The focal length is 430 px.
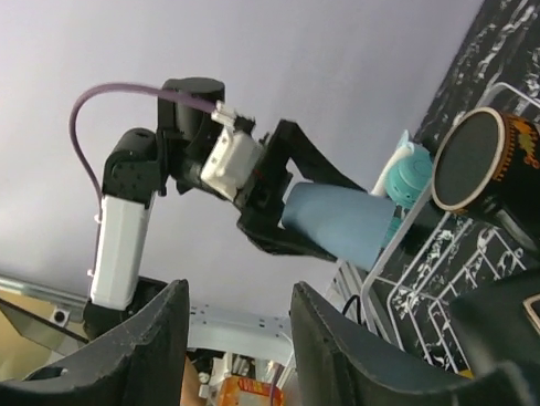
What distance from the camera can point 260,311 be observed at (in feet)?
3.338

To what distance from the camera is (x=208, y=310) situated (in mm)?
632

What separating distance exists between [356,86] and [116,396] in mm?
815

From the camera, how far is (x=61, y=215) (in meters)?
0.882

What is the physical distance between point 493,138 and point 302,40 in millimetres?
473

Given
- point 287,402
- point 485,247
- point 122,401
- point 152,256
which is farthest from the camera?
point 287,402

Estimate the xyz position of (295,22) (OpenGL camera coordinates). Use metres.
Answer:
(0.043, 0.312, -0.771)

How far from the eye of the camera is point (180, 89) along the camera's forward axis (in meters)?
0.448

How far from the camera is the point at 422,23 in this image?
0.784 m

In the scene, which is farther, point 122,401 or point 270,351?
point 270,351

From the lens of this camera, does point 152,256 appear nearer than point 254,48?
No

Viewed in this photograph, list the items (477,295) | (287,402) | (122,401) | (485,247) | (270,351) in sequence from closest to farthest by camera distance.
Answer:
(122,401) → (477,295) → (485,247) → (270,351) → (287,402)

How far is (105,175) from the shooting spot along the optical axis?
48.4cm

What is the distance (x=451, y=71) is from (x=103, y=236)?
0.642 meters

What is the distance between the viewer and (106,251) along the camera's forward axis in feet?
1.741

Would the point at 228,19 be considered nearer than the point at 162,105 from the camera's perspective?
No

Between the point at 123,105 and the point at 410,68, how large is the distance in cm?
53.2

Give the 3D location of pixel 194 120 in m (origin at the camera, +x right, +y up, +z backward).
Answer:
(-0.080, 0.088, -0.461)

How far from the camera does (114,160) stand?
0.477 metres

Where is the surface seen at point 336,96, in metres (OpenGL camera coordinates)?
(0.122, 0.197, -0.827)

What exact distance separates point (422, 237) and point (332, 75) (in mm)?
331

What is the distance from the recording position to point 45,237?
90.0 centimetres

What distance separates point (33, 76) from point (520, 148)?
77.5 cm
